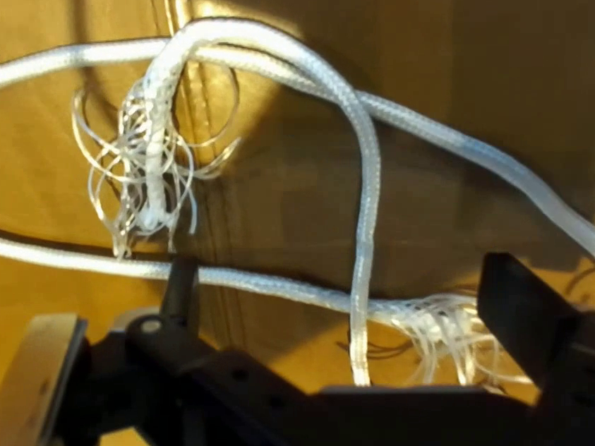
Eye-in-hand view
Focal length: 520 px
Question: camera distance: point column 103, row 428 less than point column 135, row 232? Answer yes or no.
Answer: Yes

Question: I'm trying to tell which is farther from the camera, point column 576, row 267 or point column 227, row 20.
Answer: Point column 576, row 267

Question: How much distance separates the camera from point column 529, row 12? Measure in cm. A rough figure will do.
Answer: About 16 cm

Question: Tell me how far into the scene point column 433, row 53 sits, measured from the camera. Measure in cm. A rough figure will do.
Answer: About 16 cm

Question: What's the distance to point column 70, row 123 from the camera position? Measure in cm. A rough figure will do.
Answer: About 17 cm

